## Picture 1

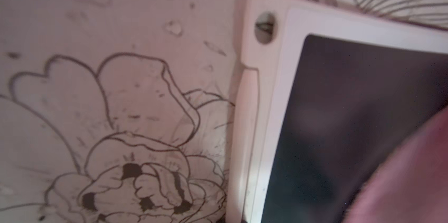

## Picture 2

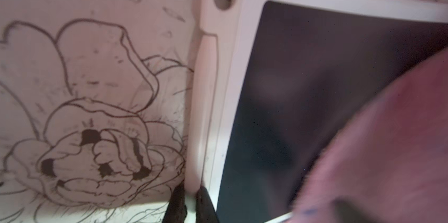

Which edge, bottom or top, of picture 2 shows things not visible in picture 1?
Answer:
bottom
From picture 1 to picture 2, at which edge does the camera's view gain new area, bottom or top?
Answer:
bottom
